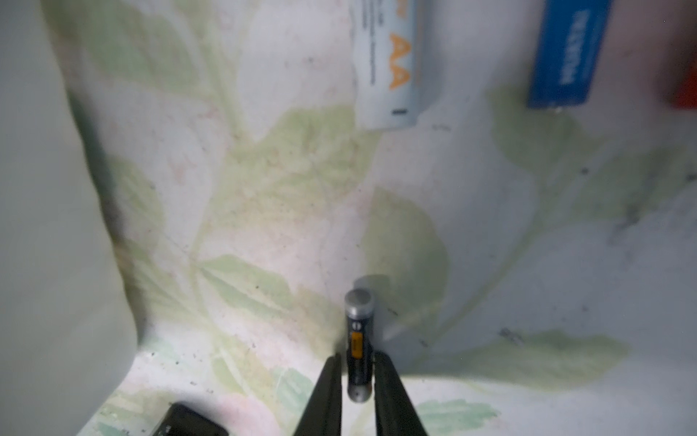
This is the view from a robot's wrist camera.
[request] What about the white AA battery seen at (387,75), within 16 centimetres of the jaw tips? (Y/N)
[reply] Y
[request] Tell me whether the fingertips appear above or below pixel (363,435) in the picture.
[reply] Above
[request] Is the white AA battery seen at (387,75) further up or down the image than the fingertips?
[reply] Up
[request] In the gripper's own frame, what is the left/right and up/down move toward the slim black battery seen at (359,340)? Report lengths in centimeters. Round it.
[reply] Right 0 centimetres, up 2 centimetres
